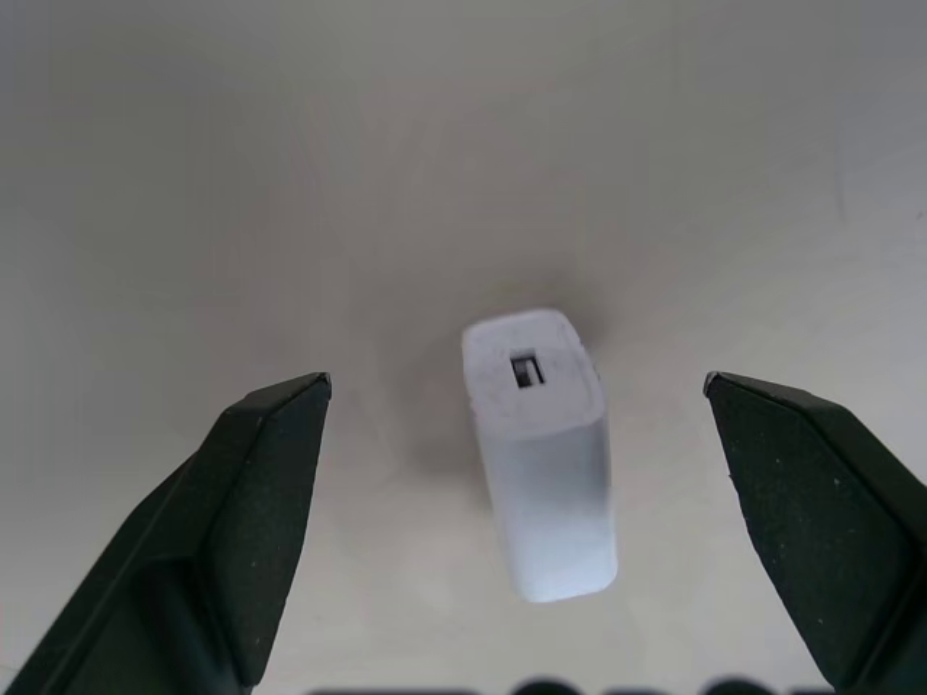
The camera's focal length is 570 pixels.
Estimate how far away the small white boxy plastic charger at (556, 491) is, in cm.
11.1
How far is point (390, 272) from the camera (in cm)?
11.0
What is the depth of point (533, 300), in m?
0.12
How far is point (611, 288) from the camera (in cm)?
11.6
